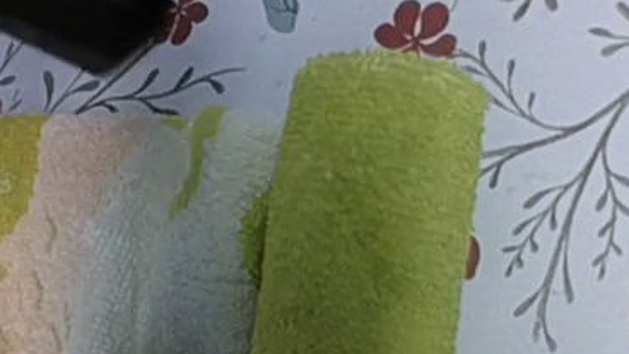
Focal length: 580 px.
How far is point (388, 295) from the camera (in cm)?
8.3
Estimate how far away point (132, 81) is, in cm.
14.3
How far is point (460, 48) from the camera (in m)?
0.12
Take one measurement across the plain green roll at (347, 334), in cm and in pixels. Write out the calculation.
Actual size ≈ 3.3 cm
Edges: (255, 322), (455, 350)
Size in the image = √((455 - 255)² + (350 - 322)²) = 202 px
